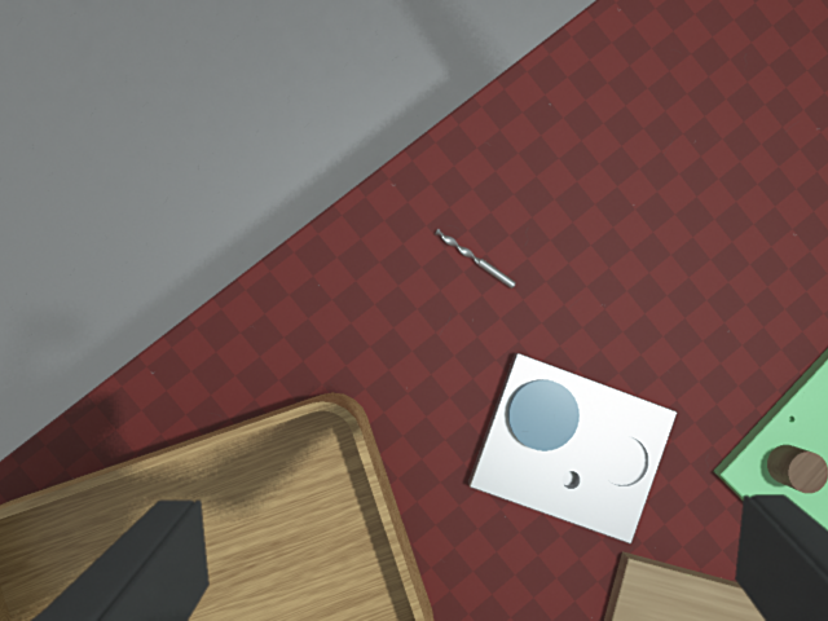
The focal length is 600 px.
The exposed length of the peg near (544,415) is 0.7 cm.
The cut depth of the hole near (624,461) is 0.4 cm.
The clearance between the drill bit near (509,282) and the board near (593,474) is 3.8 cm.
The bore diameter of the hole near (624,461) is 3.0 cm.
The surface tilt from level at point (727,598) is 0°.
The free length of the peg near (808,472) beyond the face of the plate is 2.1 cm.
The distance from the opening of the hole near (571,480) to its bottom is 0.9 cm.
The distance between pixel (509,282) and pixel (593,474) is 12.2 cm.
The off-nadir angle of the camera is 1°.
